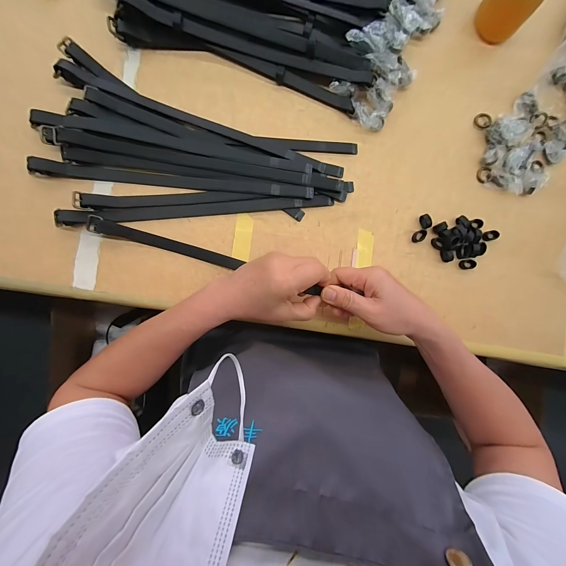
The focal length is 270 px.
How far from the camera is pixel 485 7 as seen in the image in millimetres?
395

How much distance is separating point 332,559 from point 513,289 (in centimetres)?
44.2

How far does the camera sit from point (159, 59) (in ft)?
1.24

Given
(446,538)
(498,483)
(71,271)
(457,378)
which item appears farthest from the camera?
(71,271)

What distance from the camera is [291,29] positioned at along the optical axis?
0.36m

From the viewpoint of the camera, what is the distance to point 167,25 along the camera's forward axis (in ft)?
1.17

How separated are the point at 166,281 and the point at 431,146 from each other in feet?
1.41

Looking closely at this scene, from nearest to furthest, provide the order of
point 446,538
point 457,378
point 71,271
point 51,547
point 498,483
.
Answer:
point 51,547 < point 446,538 < point 498,483 < point 457,378 < point 71,271

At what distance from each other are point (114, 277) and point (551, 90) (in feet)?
2.30

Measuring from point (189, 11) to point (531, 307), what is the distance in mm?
638

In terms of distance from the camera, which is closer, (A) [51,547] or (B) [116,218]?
(A) [51,547]

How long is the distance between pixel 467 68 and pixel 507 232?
25.6 cm

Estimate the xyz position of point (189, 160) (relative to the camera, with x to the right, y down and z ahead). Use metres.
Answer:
(-0.126, -0.165, 0.368)

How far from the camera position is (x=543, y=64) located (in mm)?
408

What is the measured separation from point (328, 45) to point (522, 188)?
0.35 m

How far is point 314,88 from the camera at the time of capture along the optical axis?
38.8 cm

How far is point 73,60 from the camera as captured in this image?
35.4cm

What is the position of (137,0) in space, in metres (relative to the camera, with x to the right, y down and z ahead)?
(-0.182, -0.353, 0.342)

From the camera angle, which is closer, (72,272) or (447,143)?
(72,272)

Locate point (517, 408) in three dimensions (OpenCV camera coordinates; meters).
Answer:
(0.281, 0.151, 0.327)

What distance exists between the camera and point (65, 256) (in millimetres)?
352

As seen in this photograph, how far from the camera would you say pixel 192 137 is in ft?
1.21
